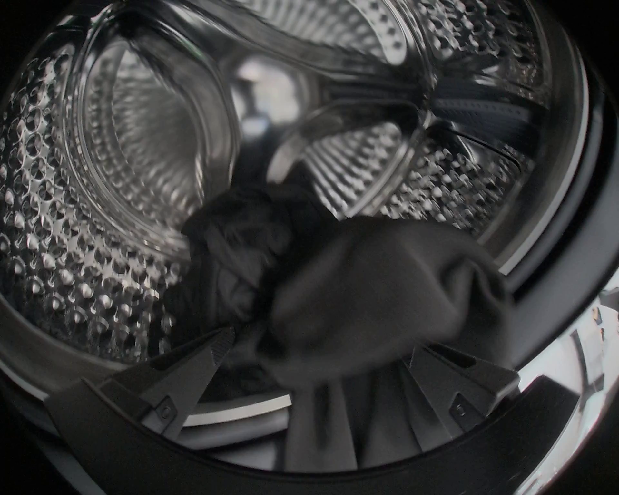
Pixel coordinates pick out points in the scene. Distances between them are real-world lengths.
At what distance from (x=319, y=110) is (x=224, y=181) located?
0.13 metres

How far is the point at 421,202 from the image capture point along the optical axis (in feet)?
0.78

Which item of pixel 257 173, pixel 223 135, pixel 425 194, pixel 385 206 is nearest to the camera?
pixel 223 135

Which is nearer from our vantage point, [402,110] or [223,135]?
[223,135]

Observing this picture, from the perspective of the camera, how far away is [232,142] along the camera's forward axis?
0.449 feet

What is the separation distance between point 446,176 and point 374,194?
132mm

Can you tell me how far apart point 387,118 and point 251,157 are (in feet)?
0.66

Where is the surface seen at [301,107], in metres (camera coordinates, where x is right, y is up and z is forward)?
(-0.007, 0.141, 0.138)

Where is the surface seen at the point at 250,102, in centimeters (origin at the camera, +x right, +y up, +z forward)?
(-5.4, 13.3, 12.0)

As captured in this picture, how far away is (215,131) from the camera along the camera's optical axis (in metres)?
0.13

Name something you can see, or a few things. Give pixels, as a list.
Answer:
- bunched garment (374, 290)

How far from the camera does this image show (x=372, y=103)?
0.535ft

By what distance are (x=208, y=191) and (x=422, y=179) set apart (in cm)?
31.4

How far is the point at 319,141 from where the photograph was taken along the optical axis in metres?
0.18

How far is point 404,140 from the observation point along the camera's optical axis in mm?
233

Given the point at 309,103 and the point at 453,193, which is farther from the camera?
the point at 453,193

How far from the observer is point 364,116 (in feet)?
0.58

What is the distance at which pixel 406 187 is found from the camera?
0.849 ft
